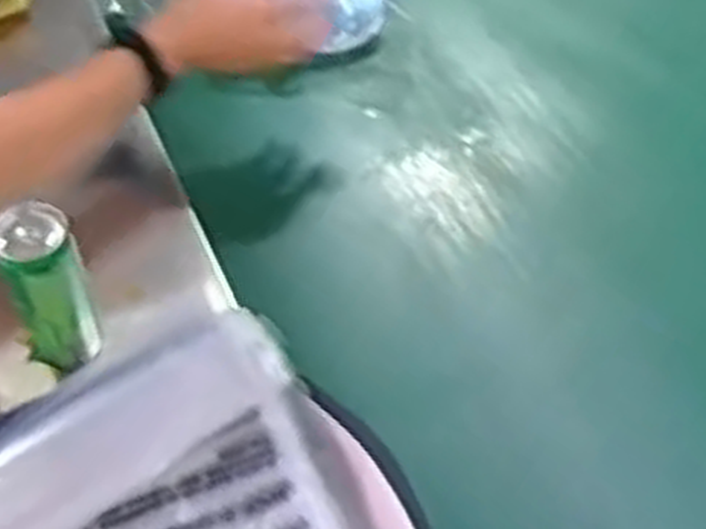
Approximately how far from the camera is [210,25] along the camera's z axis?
1021 millimetres

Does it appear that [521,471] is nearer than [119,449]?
No

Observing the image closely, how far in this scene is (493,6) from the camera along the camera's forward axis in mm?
1191

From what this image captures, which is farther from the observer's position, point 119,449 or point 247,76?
point 247,76

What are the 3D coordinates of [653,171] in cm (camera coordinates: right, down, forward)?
(28.9, -9.0, 109.4)

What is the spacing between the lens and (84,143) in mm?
984

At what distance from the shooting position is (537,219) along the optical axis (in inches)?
40.70

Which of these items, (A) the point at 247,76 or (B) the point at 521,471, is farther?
(A) the point at 247,76

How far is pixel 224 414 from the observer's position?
0.748 meters

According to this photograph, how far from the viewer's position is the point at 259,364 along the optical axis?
0.746m

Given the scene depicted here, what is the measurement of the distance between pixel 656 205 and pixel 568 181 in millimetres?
86

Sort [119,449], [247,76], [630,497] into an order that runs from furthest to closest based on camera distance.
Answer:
[247,76] → [630,497] → [119,449]

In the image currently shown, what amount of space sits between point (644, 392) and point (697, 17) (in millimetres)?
461

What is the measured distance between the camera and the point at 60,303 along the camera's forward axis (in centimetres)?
86.2

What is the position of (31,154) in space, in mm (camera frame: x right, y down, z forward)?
(-263, -91, 953)

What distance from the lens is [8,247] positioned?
819 mm

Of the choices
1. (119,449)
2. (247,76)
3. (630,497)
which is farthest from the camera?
(247,76)

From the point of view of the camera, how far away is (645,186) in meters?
1.087

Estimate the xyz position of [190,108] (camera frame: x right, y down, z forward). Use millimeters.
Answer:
(-152, -147, 1090)

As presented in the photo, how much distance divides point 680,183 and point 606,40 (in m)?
0.178

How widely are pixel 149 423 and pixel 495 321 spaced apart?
32.3 cm

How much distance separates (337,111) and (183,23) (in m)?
0.182

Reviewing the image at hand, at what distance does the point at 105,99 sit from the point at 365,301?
276 millimetres
